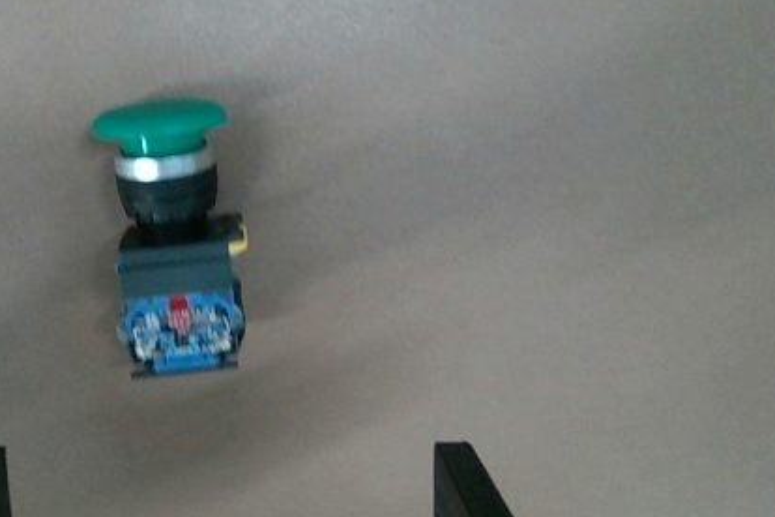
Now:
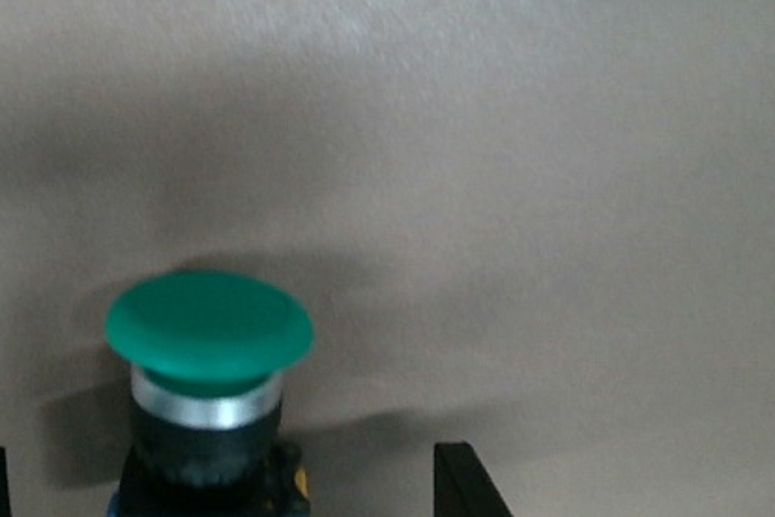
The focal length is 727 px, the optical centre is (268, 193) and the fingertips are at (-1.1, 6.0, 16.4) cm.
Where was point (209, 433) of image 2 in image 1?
[168, 182]
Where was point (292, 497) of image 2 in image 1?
[235, 231]
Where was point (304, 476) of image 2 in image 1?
[245, 228]
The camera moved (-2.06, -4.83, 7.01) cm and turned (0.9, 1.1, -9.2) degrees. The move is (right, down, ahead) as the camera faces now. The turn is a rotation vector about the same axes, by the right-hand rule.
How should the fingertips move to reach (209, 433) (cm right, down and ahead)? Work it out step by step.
Match in image 1: (168, 182)
Lens distortion: small
Without the rotation = (168, 182) rotated by (-0.9, -1.1, 9.2) degrees = (156, 176)
Disparity in y = 176 - 433 = -257 px
Pixels from centre = 176 - 193 = -17 px
Depth = (focal length * move down - pixels from centre * move ahead) / disparity = (727 * (-4.83) - (-17) * 7.01) / (-257) = (-3511.41 - (-119.17)) / (-257) = -3392.24 / (-257) = 13.2 cm
Right of the camera = (x - centre x) * depth / focal length = (209 - 268) * 13.2 / 727 = -1.1 cm
Down from the camera = (y - centre y) * depth / focal length = (433 - 193) * 13.2 / 727 = 4.4 cm
From the fingertips = (right, down, depth) - fingertips = (-1.1, 4.4, 13.2) - (-1.1, 6.0, 16.4) = (0.0, -1.6, -3.2) cm
Would the fingertips close on that exact spot? no
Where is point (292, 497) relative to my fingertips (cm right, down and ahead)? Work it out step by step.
Match in image 1: (235, 231)
Lens distortion: small
Without the rotation = (235, 231) rotated by (-0.9, -1.1, 9.2) degrees = (214, 236)
Disparity in y = 236 - 497 = -261 px
Pixels from centre = 236 - 193 = 43 px
Depth = (focal length * move down - pixels from centre * move ahead) / disparity = (727 * (-4.83) - 43 * 7.01) / (-261) = (-3511.41 - 301.43) / (-261) = -3812.84 / (-261) = 14.6 cm
Right of the camera = (x - centre x) * depth / focal length = (292 - 268) * 14.6 / 727 = 0.5 cm
Down from the camera = (y - centre y) * depth / focal length = (497 - 193) * 14.6 / 727 = 6.1 cm
From the fingertips = (right, down, depth) - fingertips = (0.5, 6.1, 14.6) - (-1.1, 6.0, 16.4) = (1.6, 0.1, -1.8) cm
Would the fingertips close on that exact spot? yes
